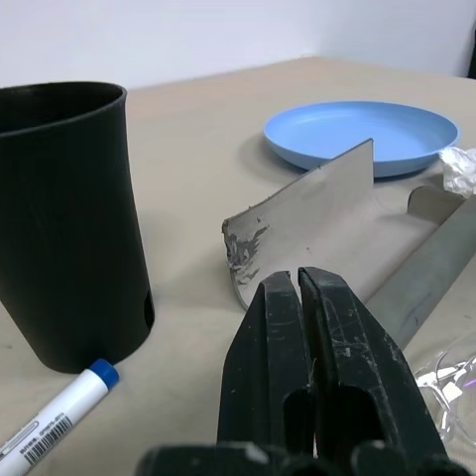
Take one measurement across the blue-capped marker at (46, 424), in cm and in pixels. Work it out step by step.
Real size ~ 1.3 cm
Endpoints: (37, 414), (60, 440)
Size in pixels = sqrt((60 - 37)**2 + (440 - 414)**2) = 35 px
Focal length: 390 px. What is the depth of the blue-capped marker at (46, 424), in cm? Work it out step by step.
Depth = focal length * real size / size in pixels = 390 * 1.3 / 35 = 14.5 cm
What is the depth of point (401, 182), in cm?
31.3
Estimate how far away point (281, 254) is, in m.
0.218
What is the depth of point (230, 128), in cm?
45.7
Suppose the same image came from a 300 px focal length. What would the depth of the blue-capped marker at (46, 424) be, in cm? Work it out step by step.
Depth = focal length * real size / size in pixels = 300 * 1.3 / 35 = 11.1 cm
